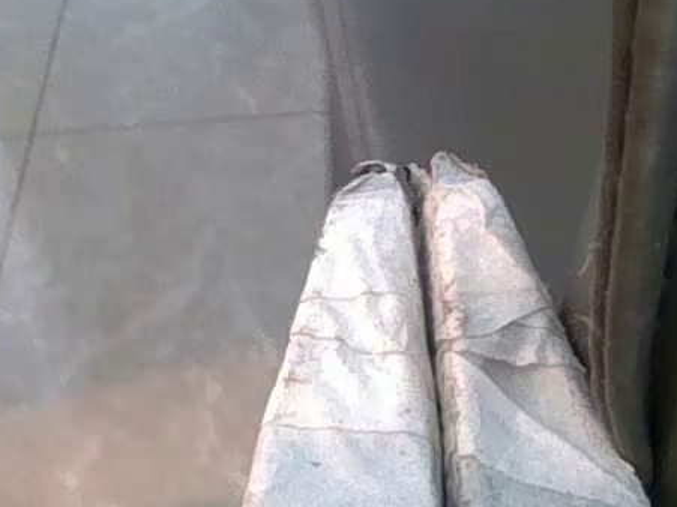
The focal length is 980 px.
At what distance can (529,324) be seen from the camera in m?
0.102

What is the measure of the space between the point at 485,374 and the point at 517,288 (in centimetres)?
1.4

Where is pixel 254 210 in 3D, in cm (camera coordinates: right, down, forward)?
(-9.9, -5.1, 116.8)

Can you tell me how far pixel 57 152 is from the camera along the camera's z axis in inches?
49.94

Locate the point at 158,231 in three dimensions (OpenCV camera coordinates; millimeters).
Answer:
(-211, -26, 1150)

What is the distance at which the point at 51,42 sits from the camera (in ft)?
4.775

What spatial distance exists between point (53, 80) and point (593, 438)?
1387mm

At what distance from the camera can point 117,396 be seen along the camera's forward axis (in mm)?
979

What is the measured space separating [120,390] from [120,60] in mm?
607

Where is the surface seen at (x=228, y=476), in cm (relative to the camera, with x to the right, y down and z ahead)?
(-10.1, 20.8, 90.9)

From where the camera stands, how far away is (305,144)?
4.137ft

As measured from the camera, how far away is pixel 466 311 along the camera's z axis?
0.103m

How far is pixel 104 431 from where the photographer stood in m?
0.950

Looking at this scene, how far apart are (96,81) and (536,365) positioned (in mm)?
1355

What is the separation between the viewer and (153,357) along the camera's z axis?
1012 mm

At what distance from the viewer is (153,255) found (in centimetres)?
112.2
